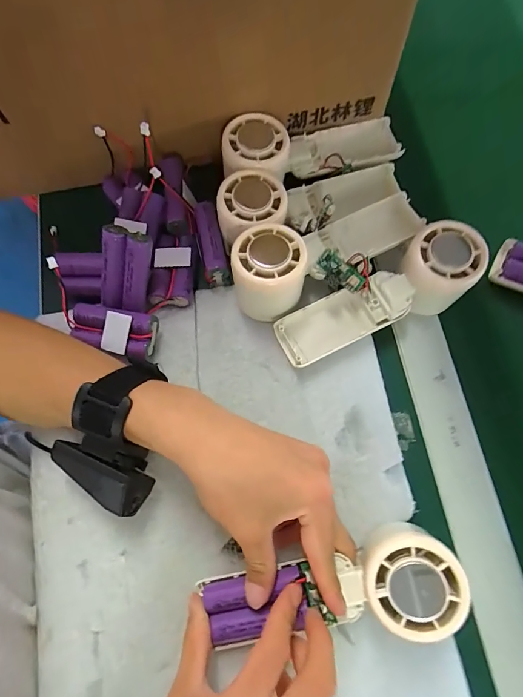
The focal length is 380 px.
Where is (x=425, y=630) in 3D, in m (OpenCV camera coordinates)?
(0.091, 0.158, 0.197)

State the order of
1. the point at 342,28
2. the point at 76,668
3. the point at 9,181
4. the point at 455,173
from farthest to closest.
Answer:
1. the point at 455,173
2. the point at 9,181
3. the point at 342,28
4. the point at 76,668

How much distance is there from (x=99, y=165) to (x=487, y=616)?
0.477m

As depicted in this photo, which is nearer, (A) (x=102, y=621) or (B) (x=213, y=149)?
(A) (x=102, y=621)

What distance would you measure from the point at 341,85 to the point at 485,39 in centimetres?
19.8

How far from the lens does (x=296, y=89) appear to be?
33.2 centimetres

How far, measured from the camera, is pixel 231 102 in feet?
1.077

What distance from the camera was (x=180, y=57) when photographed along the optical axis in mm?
290

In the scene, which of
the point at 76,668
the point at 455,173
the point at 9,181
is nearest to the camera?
the point at 76,668

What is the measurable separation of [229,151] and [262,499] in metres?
0.279

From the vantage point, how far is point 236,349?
0.313 meters

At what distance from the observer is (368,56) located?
1.065ft

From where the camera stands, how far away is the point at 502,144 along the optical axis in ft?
1.520

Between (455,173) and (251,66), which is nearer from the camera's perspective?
(251,66)

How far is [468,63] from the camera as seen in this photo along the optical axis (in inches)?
17.06

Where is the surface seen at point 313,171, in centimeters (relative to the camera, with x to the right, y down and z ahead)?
(4.5, -15.5, 35.6)

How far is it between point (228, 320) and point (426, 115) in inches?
14.16

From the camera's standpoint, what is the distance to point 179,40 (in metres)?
0.280

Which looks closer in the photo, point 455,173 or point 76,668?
point 76,668

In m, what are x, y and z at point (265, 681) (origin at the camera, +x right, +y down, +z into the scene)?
(0.002, 0.169, 0.175)

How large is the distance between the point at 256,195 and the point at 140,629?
32.4 cm

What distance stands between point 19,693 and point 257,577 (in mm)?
158

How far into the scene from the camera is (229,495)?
20.8 centimetres
